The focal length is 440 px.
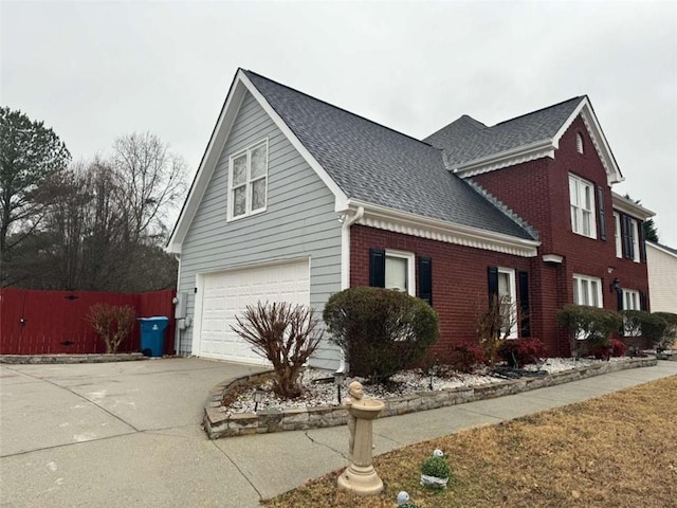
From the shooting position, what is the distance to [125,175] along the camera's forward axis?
81.7 feet

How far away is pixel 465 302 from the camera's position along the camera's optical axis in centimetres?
962

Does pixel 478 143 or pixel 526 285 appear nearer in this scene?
pixel 526 285

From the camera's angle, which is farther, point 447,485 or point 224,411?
point 224,411

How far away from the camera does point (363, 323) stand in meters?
6.31

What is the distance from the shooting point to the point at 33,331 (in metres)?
12.1

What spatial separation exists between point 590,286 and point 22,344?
16331mm

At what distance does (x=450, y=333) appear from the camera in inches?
363

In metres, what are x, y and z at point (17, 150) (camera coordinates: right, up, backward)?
(-16.41, 5.27, -22.59)

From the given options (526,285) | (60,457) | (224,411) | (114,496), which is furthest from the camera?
(526,285)

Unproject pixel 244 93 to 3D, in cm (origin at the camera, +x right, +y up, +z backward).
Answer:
(-234, 400, -1104)

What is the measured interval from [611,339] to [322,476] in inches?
440

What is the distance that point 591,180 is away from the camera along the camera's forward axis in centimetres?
1376

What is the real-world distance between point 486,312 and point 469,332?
2.09ft

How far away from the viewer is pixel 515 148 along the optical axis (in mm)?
12297

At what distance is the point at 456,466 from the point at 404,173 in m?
8.04

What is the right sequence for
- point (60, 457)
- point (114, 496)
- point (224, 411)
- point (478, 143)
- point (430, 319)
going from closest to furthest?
point (114, 496) → point (60, 457) → point (224, 411) → point (430, 319) → point (478, 143)

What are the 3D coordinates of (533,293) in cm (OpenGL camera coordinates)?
(504, -102, -1141)

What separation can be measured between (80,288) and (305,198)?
51.9 ft

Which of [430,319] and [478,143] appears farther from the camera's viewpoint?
[478,143]

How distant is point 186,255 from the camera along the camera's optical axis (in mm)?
12883

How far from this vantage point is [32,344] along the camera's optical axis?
12.1m

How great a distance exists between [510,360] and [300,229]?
506 cm
